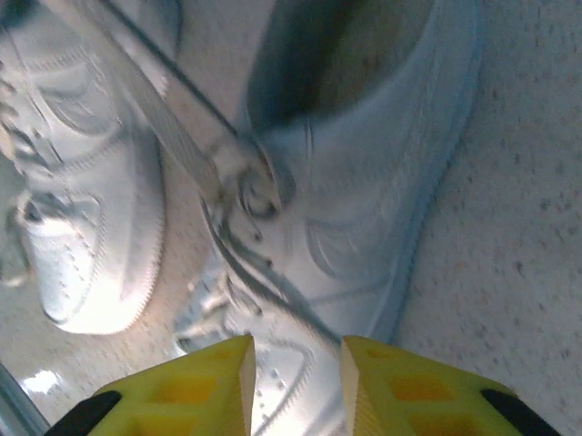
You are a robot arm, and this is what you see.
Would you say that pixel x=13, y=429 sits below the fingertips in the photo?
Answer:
Yes.
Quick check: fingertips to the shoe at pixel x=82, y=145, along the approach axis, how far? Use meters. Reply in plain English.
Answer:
Depth-wise, along the approach, the shoe at pixel x=82, y=145 lies in front of the fingers by 0.153 m.
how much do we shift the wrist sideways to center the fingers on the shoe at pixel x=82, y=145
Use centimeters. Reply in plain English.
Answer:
The left/right gap between the gripper fingers and the shoe at pixel x=82, y=145 measures 13.5 cm to the left.
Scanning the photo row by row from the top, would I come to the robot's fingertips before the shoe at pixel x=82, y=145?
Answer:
No.
